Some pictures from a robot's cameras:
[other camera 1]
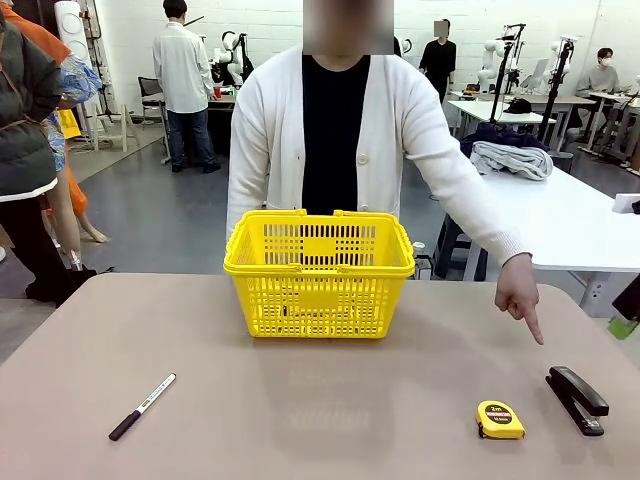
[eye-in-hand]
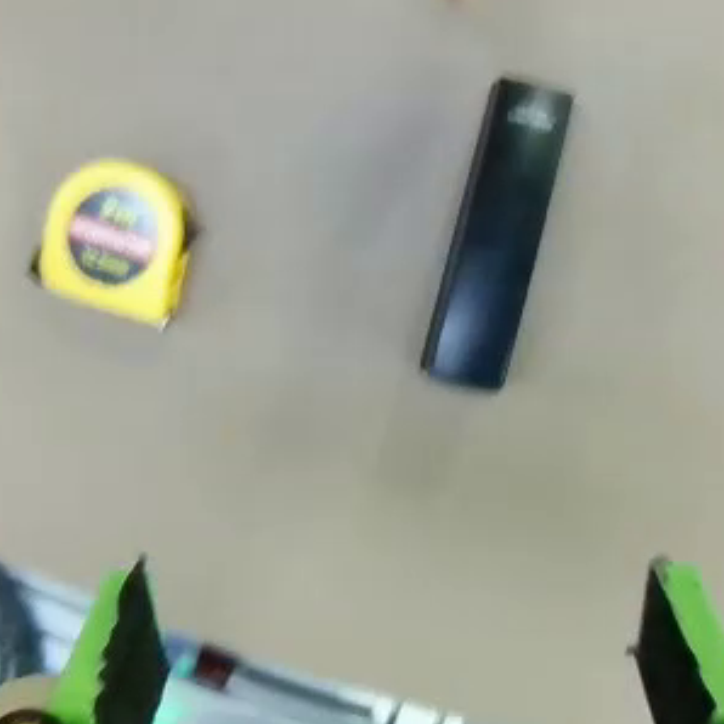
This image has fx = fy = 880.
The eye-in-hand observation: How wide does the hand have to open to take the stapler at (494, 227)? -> 0.030 m
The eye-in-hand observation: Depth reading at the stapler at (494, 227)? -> 0.308 m
